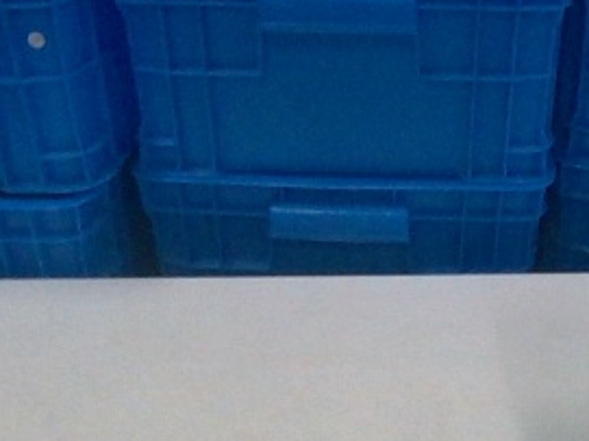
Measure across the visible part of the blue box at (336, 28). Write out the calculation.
Real span ≈ 29.2 cm
Endpoints: (126, 26), (558, 31)
Span in pixels = √((558 − 126)² + (31 − 26)²) = 432 px
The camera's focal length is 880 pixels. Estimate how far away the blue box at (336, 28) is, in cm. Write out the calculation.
Distance = focal length × real span / span in pixels = 880 × 29.2 / 432 = 59.5 cm
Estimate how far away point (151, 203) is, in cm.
66.2
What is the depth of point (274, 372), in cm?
53.4
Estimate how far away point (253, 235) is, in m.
0.67
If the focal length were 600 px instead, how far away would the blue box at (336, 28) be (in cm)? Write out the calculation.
Distance = focal length × real span / span in pixels = 600 × 29.2 / 432 = 40.6 cm
